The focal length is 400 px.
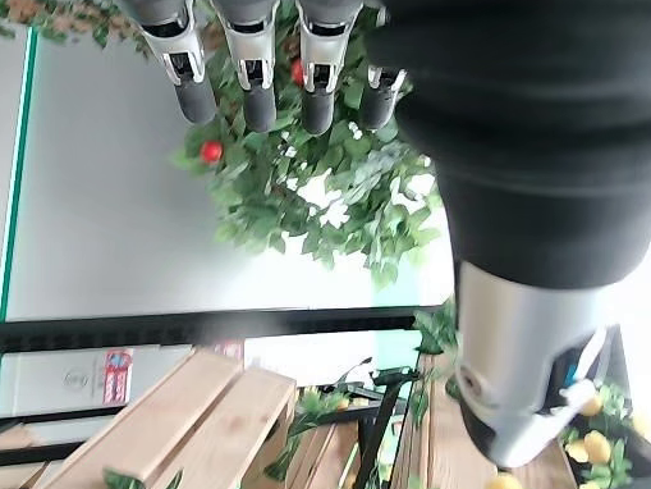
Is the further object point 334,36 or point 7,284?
point 7,284

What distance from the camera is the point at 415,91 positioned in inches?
2.54

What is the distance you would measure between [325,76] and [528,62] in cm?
12.3

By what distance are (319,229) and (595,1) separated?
917mm

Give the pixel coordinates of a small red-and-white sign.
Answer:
(117, 376)

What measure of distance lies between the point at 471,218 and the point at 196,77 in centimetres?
11.8

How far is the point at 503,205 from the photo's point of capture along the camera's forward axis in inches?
2.39

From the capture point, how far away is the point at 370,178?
77.1cm

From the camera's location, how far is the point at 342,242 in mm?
917

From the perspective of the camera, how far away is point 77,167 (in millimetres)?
1312

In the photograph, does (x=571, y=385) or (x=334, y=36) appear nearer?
(x=571, y=385)

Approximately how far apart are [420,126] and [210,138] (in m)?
1.040

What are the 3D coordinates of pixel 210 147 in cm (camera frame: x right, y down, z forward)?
(-29.1, -24.3, 100.5)

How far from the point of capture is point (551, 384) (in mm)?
74

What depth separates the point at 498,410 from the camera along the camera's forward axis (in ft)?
0.270

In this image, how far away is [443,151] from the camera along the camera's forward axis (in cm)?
6.2

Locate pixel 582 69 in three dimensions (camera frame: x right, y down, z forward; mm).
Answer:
(29, -20, 46)

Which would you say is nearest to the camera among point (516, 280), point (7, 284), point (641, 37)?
point (641, 37)
